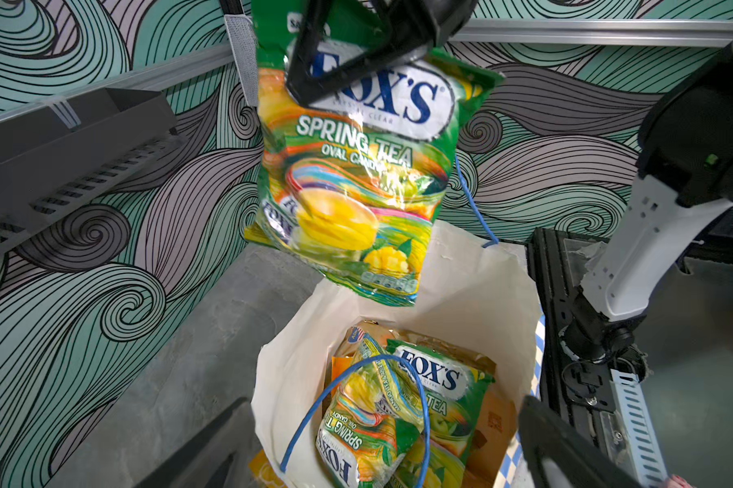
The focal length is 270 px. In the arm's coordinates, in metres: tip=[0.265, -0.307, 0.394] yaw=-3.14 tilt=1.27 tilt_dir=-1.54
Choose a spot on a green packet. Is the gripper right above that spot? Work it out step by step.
Green packet: pixel (356, 165)
Going straight down, the gripper lands: below the picture
Offset right in the picture ≈ -0.013 m
Offset up in the picture ≈ 0.115 m
Picture right, in the arm's axes = (cos(yaw), sin(yaw)) = (cos(-3.14), sin(-3.14)) = (-1.000, -0.002)
Picture up, in the arm's axes = (-sin(yaw), cos(yaw)) = (0.002, -1.000)
Move = offset right · picture right + offset up · picture up = -0.013 · (-1.000, -0.002) + 0.115 · (0.002, -1.000) = (0.013, -0.115) m
Target = tip + move = (0.265, -0.307) + (0.013, -0.115) = (0.278, -0.422) m
Length of the move = √(0.013² + (-0.115)²) = 0.116 m
Lined up (within 0.02 m)? 0.116 ≥ 0.02, so no
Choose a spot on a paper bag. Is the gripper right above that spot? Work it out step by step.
Paper bag: pixel (476, 307)
Going straight down, the gripper lands: below the picture
Offset right in the picture ≈ 0.111 m
Offset up in the picture ≈ 0.186 m
Picture right, in the arm's axes = (cos(yaw), sin(yaw)) = (cos(-3.14), sin(-3.14)) = (-1.000, -0.002)
Picture up, in the arm's axes = (-sin(yaw), cos(yaw)) = (0.002, -1.000)
Move = offset right · picture right + offset up · picture up = 0.111 · (-1.000, -0.002) + 0.186 · (0.002, -1.000) = (-0.111, -0.186) m
Target = tip + move = (0.265, -0.307) + (-0.111, -0.186) = (0.154, -0.493) m
Length of the move = √((-0.111)² + (-0.186)²) = 0.217 m
Lined up (within 0.02 m)? 0.217 ≥ 0.02, so no
